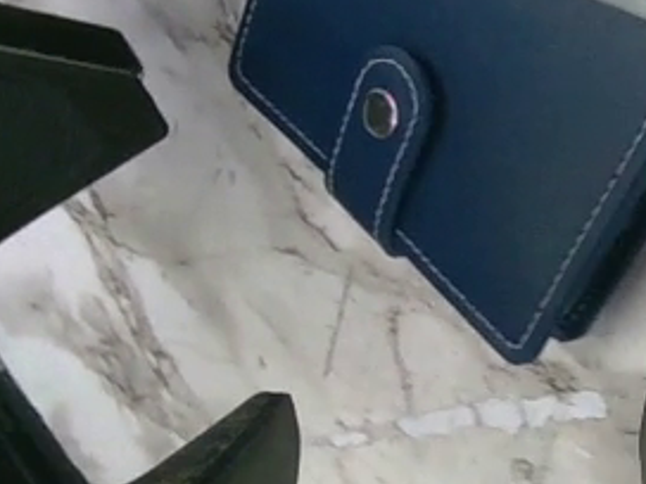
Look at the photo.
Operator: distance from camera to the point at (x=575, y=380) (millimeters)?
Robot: Its depth is about 204 mm.
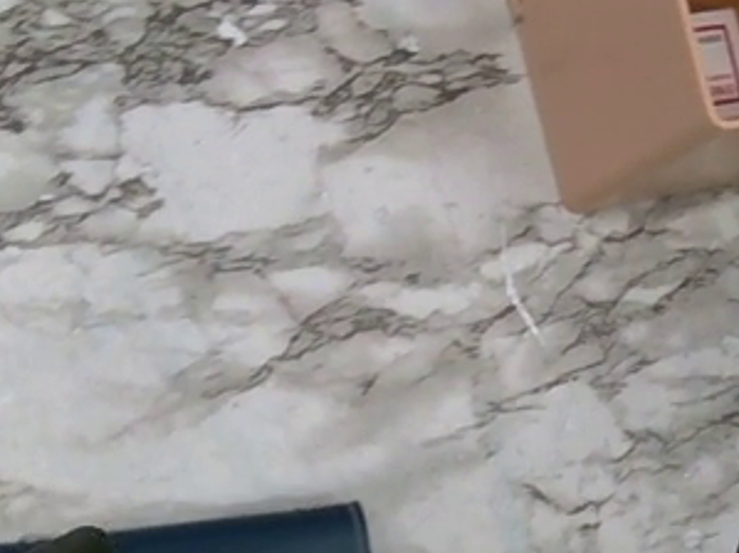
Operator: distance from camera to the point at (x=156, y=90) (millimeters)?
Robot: Its depth is about 327 mm.
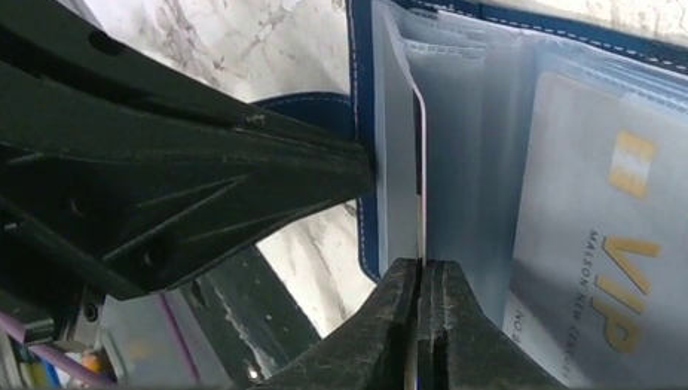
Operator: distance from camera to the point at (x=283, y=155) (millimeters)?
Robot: Its depth is about 183 mm.
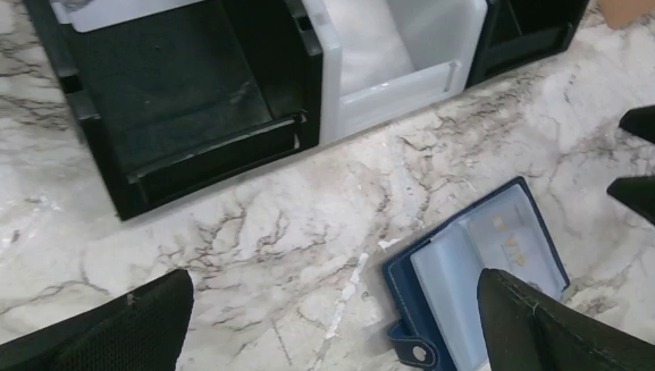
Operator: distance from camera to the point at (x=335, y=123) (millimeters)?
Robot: Its depth is about 299 mm.
